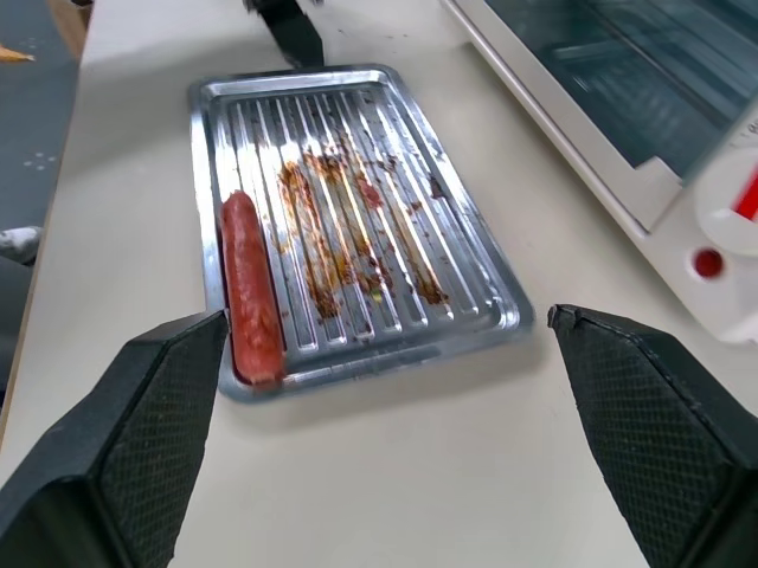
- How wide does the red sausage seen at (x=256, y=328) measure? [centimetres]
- 1.9 centimetres
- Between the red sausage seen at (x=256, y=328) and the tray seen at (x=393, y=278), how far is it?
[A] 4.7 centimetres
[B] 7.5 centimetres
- [B]
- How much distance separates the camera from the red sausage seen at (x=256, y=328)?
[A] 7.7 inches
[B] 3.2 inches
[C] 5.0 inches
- [A]
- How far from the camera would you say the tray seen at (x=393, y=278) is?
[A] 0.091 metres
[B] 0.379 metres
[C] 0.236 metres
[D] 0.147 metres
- [C]
